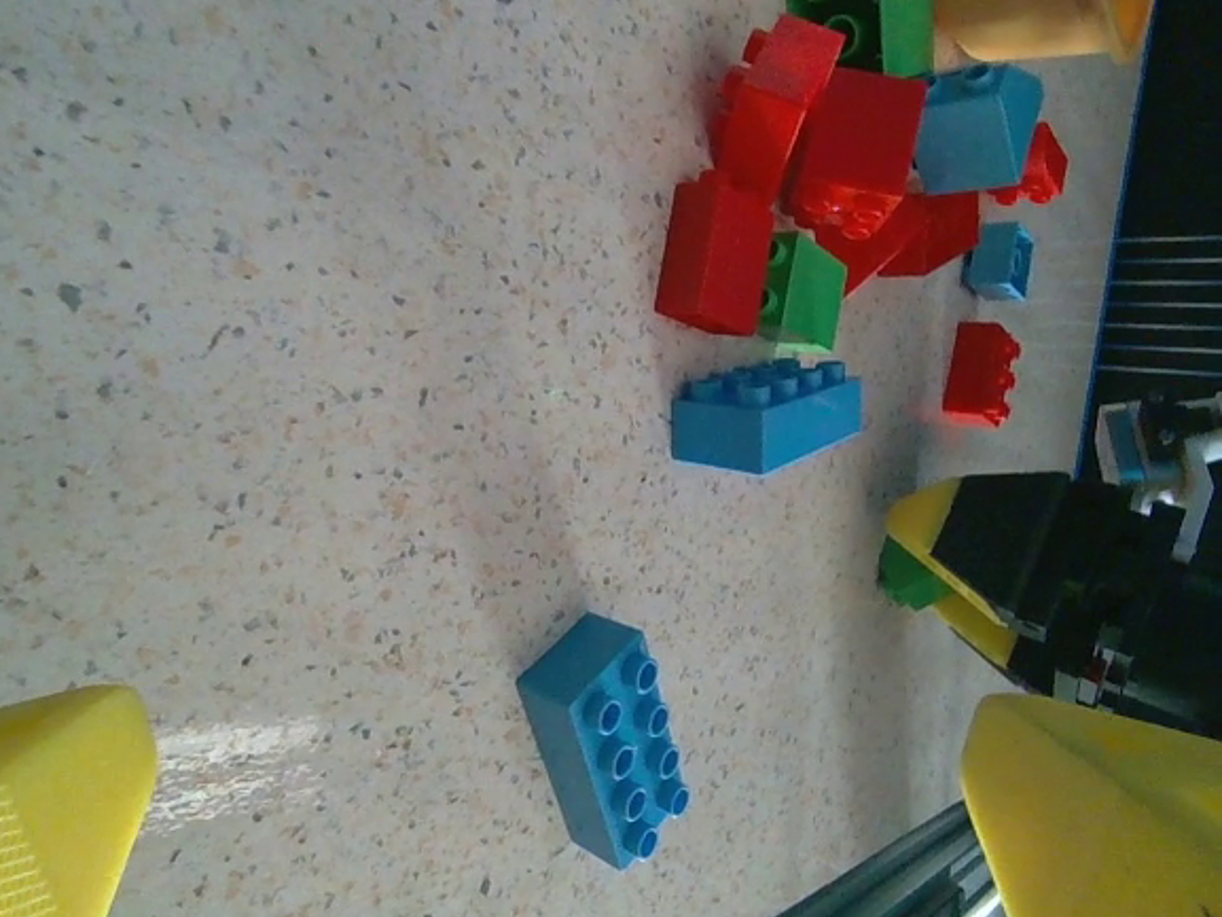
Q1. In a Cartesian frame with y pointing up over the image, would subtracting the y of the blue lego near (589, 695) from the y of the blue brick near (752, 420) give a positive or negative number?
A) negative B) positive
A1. B) positive

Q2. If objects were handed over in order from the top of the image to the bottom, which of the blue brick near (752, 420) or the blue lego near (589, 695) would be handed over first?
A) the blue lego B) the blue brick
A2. B) the blue brick

